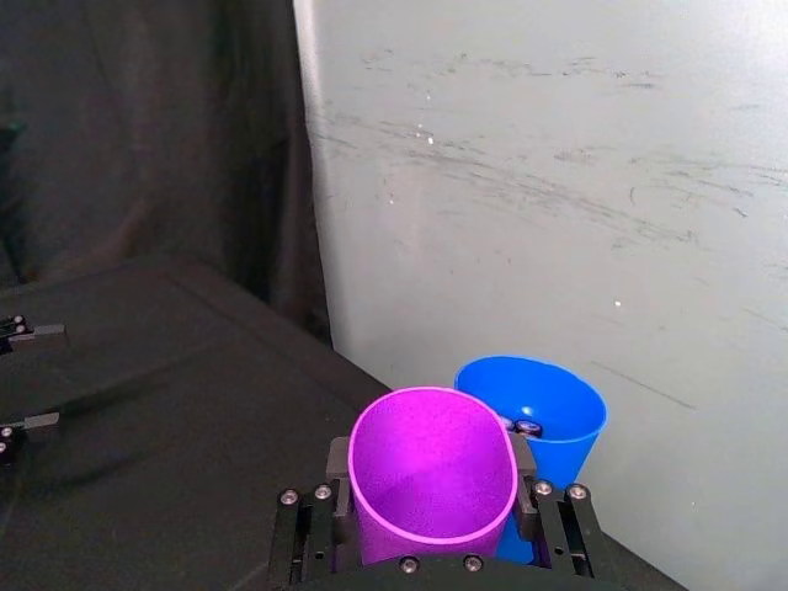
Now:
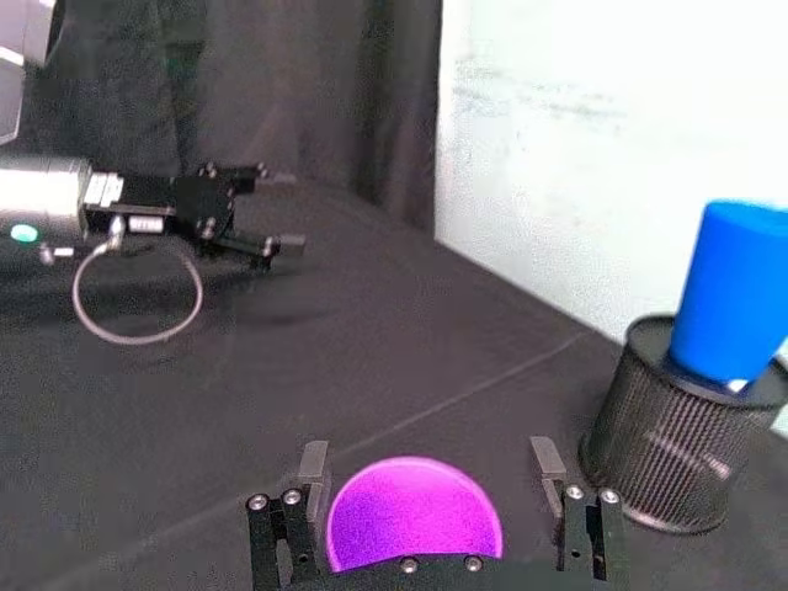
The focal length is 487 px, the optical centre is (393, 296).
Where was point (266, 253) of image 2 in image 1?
[4, 445]
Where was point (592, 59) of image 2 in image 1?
[439, 107]
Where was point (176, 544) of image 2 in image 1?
out of view
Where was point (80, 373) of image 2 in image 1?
out of view
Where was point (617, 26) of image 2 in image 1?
[455, 74]
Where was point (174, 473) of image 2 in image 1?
out of view
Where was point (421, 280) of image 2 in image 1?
[263, 386]
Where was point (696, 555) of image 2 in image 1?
out of view
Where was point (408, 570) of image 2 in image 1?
on the gripper
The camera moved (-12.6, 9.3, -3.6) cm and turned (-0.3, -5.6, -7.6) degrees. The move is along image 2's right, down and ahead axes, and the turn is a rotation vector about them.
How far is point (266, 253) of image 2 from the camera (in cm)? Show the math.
Same point in image 1: (4, 445)
Lens distortion: small
With the camera's turn undone = (4, 445) rotated by (0.3, 5.6, 7.6) degrees = (62, 386)
Shift in x = 62 - 266 = -204 px
Pixels from centre = 62 - 393 = -331 px
Depth = (focal length * move right - pixels from centre * move ahead) / shift = (487 * (-12.6) - (-331) * (-3.6)) / (-204) = (-6136.2 - 1191.6) / (-204) = -7327.8 / (-204) = 35.9 cm
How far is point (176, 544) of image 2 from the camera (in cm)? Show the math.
Same point in image 1: out of view, so can't triangulate
Estimated depth: about 24.7 cm
